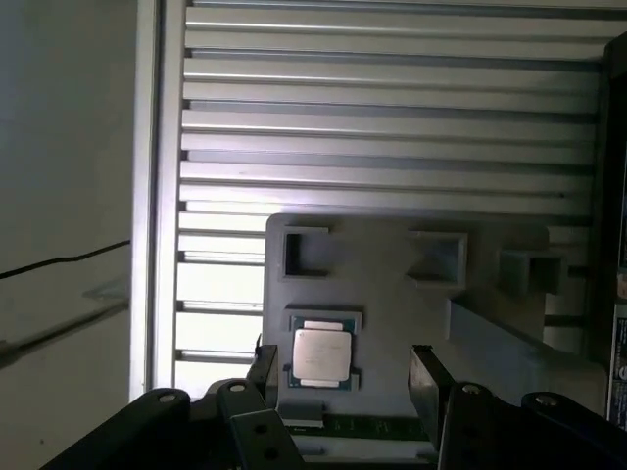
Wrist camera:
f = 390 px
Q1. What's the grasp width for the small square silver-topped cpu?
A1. Something like 0.04 m.

